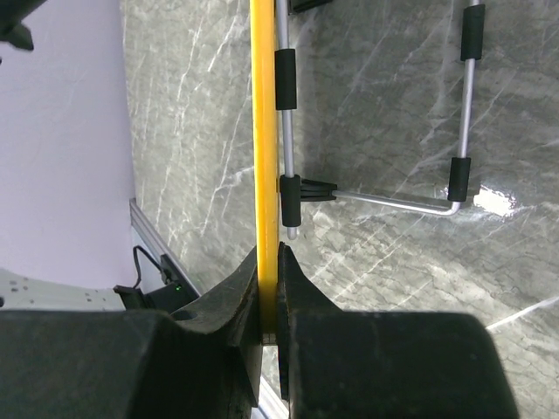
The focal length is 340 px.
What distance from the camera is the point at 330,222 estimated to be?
30.7 cm

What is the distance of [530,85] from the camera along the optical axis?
17.2cm

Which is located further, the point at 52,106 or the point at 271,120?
the point at 52,106

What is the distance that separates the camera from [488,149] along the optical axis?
0.195 metres

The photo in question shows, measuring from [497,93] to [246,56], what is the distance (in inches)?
9.38

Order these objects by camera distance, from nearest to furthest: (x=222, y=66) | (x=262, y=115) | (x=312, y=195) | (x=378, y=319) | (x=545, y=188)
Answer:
(x=378, y=319) < (x=262, y=115) < (x=545, y=188) < (x=312, y=195) < (x=222, y=66)

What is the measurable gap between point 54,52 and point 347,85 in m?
0.566

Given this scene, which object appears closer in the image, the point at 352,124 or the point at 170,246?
the point at 352,124

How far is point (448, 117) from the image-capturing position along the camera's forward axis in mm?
207

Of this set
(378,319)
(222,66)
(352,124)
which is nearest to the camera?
(378,319)

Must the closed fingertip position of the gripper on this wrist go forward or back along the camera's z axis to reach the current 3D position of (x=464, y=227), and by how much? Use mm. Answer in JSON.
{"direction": "forward", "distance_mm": 67}

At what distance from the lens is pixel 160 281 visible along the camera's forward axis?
0.744 metres

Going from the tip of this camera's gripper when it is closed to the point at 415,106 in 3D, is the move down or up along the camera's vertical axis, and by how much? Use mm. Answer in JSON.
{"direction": "up", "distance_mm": 84}

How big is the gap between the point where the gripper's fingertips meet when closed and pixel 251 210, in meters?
0.258

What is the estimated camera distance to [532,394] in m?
0.208

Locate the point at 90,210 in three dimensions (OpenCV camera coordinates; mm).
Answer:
(-436, 7, 760)

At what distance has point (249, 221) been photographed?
415mm

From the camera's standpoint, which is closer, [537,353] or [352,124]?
[537,353]

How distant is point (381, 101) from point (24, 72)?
2.025 ft

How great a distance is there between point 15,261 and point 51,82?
39.0cm

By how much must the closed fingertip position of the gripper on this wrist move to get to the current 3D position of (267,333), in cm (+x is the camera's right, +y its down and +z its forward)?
(0.3, -0.3, -10.8)

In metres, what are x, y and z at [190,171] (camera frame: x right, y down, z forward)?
(-0.142, -0.054, 0.510)

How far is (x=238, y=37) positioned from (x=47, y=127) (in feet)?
1.580

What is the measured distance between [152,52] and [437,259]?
1.627ft

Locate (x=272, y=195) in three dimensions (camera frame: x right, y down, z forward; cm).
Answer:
(-0.4, -0.4, 10.5)

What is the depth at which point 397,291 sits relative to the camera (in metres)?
0.268

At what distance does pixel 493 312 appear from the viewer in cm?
21.4
